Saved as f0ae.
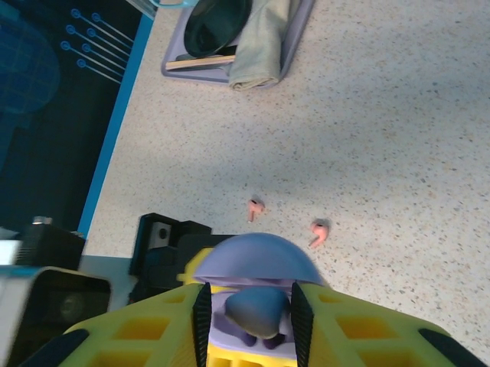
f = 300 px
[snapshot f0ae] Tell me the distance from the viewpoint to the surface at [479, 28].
Around 303 mm
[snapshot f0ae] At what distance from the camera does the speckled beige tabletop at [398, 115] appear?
Around 331 mm
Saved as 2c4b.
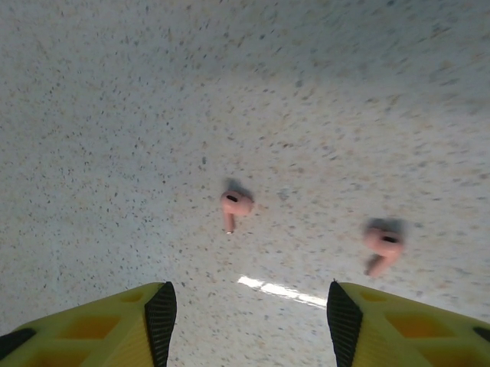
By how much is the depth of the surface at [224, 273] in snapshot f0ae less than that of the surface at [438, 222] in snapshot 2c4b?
69 mm
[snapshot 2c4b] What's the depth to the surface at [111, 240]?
Around 272 mm
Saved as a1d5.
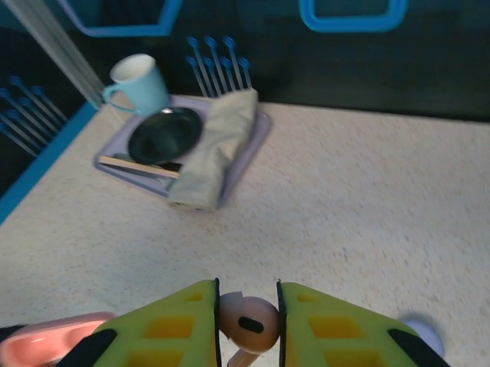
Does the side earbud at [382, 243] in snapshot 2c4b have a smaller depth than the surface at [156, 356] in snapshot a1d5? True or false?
False
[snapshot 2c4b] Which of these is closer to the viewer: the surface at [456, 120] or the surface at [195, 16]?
The surface at [456, 120]
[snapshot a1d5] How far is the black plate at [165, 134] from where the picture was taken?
Around 579 mm
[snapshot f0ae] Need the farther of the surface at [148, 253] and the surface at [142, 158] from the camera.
The surface at [142, 158]
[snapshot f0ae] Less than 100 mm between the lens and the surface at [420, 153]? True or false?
False
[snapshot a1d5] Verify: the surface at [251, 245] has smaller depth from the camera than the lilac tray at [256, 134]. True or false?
True
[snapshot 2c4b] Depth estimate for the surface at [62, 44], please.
Around 258 mm
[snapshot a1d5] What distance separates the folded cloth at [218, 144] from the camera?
Around 474 mm
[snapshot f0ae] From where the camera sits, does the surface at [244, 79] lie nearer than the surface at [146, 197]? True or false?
True
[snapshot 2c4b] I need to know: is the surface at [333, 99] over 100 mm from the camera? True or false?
True
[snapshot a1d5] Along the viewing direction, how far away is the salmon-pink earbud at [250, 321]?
Around 86 mm
